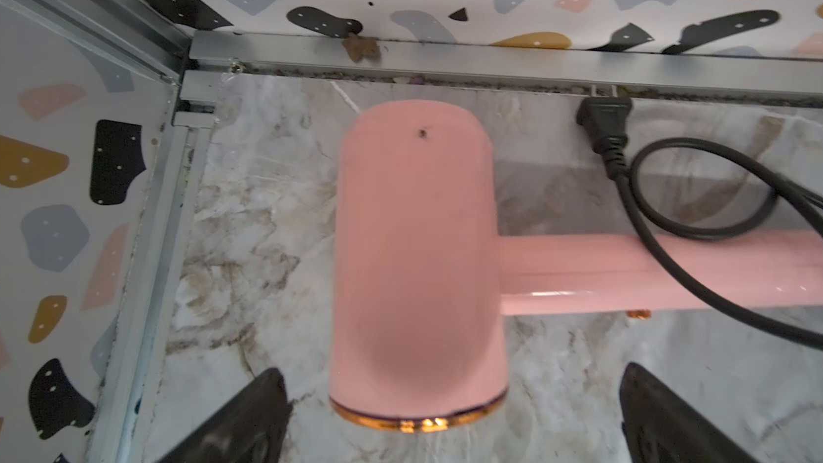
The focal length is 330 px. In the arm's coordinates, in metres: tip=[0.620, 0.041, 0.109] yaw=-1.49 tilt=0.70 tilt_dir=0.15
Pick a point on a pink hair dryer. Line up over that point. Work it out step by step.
Pink hair dryer: at (430, 280)
Where the gripper would land: (458, 355)
Error right in the picture ≈ -0.011 m
Error up in the picture ≈ 0.026 m
Picture right, in the arm's axes = (cos(yaw), sin(yaw)) = (cos(-1.49), sin(-1.49)) = (0.081, -0.997)
Picture up, in the arm's axes = (-sin(yaw), cos(yaw)) = (0.997, 0.081)
Move = error right × picture right + error up × picture up = -0.011 × (0.081, -0.997) + 0.026 × (0.997, 0.081) = (0.025, 0.013) m
Goal = tip + move = (0.620, 0.041) + (0.025, 0.013) = (0.645, 0.054) m
Distance to move = √(0.025² + 0.013²) = 0.028 m
Already lined up (within 0.02 m)? 0.028 ≥ 0.02, so no
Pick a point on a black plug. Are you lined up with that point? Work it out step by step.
Black plug: at (605, 111)
Where the gripper would land: (458, 355)
Error right in the picture ≈ 0.079 m
Error up in the picture ≈ 0.110 m
Picture right, in the arm's axes = (cos(yaw), sin(yaw)) = (cos(-1.49), sin(-1.49)) = (0.081, -0.997)
Picture up, in the arm's axes = (-sin(yaw), cos(yaw)) = (0.997, 0.081)
Move = error right × picture right + error up × picture up = 0.079 × (0.081, -0.997) + 0.110 × (0.997, 0.081) = (0.116, -0.070) m
Goal = tip + move = (0.620, 0.041) + (0.116, -0.070) = (0.736, -0.029) m
Distance to move = √(0.116² + (-0.070)²) = 0.135 m
Lined up (within 0.02 m)? 0.135 ≥ 0.02, so no
